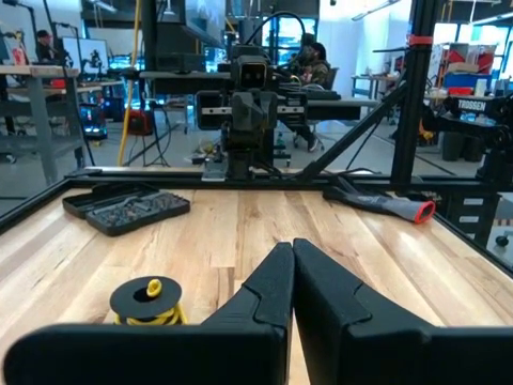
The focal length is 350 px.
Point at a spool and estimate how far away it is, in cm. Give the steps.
Position in the image: (145, 299)
Endpoints: (110, 302), (178, 300)
Size in pixels = √((178 − 110)² + (302 − 300)²) = 68 px
True size ≈ 6.4 cm
Distance = focal length × true size ÷ size in pixels = 350 × 6.4 ÷ 68 = 32.9 cm
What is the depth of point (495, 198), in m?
0.793
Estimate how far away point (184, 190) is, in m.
0.747
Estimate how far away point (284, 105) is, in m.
0.593
